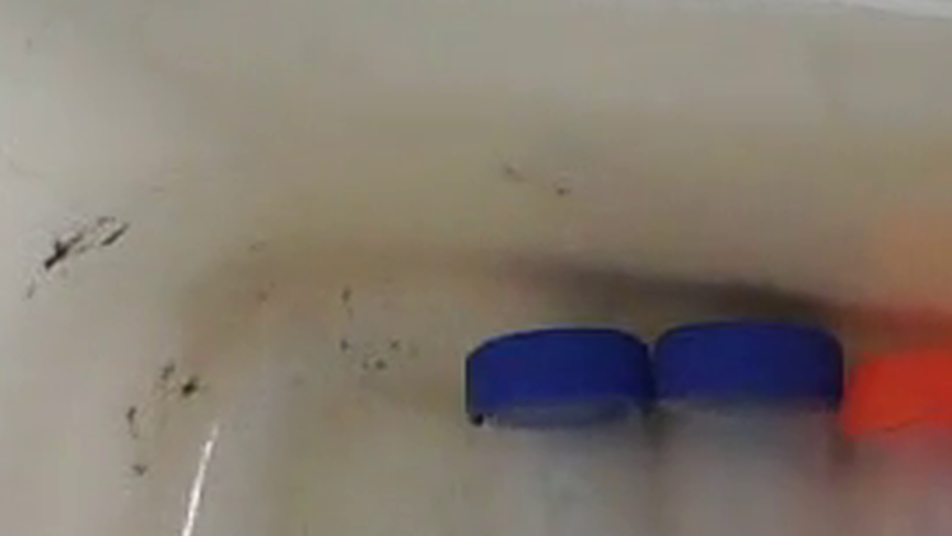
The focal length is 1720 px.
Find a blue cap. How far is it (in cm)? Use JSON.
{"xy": [575, 373], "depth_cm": 31.1}
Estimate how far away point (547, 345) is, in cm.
31.2
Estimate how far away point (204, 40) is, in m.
0.238
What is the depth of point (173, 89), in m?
0.255
